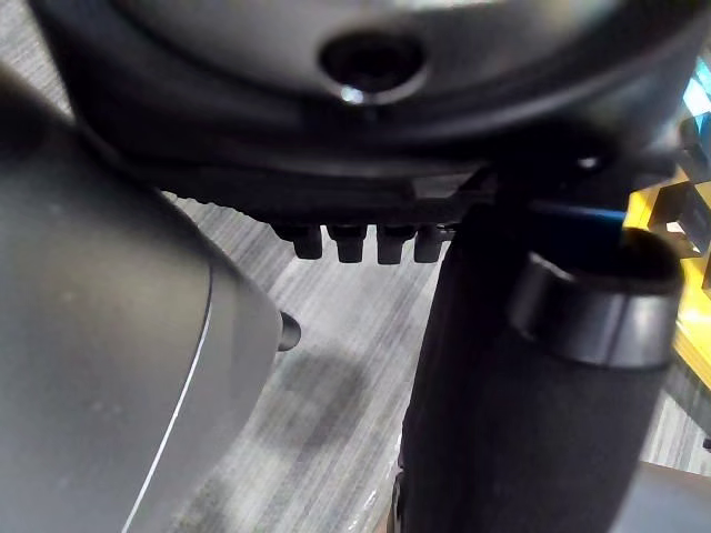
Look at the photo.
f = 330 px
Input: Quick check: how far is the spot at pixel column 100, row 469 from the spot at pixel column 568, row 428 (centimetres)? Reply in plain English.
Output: The actual distance between the spot at pixel column 100, row 469 and the spot at pixel column 568, row 428 is close to 9.4 cm.
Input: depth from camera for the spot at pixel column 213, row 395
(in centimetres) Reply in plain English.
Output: From where the picture was taken, the spot at pixel column 213, row 395 is about 10.8 cm away.
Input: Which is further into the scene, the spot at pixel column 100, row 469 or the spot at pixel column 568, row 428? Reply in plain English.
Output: Of the spot at pixel column 100, row 469 and the spot at pixel column 568, row 428, the more distant from the viewpoint is the spot at pixel column 100, row 469.
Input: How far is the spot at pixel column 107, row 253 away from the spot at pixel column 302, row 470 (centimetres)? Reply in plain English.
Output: The distance from the spot at pixel column 107, row 253 to the spot at pixel column 302, row 470 is 56.4 cm.
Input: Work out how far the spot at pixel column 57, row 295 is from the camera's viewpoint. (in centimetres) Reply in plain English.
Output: Seen from the camera, the spot at pixel column 57, row 295 lies at a depth of 6.5 cm.
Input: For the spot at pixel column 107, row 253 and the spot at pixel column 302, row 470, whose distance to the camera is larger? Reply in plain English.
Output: Comparing how far the spot at pixel column 107, row 253 and the spot at pixel column 302, row 470 are from the camera, the farther is the spot at pixel column 302, row 470.
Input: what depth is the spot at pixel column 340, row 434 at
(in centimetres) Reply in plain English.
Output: The spot at pixel column 340, row 434 lies at roughly 56.7 cm from the camera.
